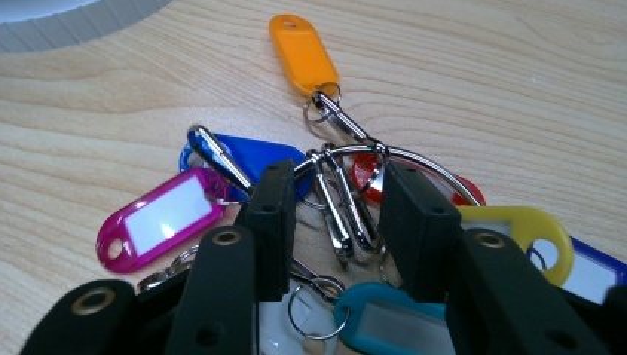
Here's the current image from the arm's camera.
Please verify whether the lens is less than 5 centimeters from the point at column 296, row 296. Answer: no
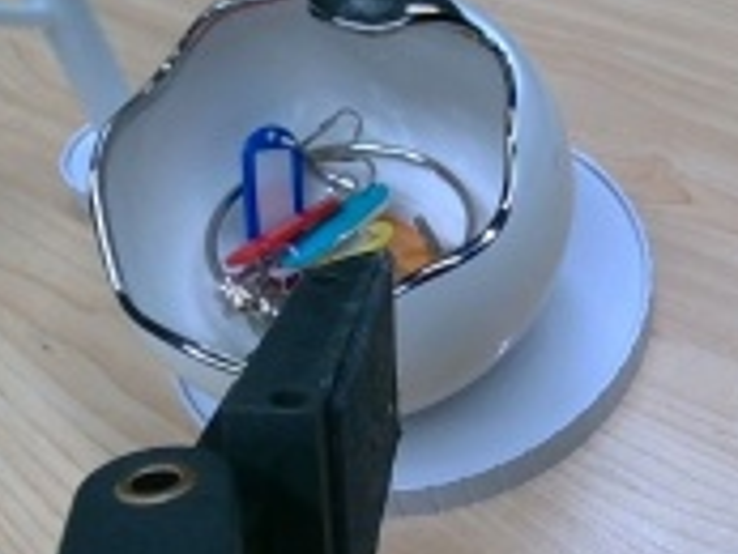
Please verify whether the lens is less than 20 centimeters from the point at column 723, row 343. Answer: no
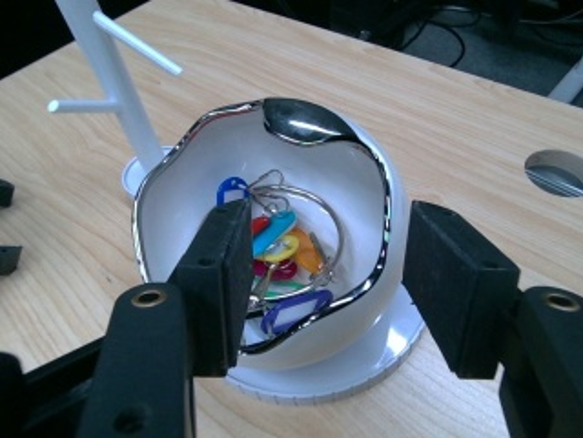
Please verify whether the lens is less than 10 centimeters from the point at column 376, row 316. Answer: no
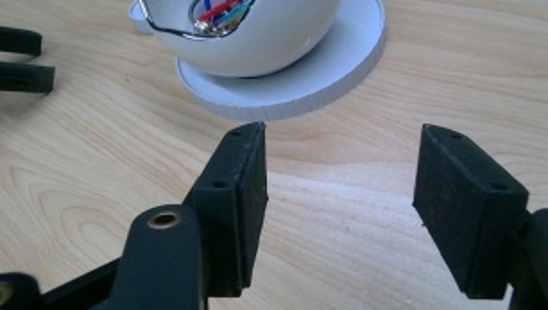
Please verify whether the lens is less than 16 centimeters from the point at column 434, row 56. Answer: no
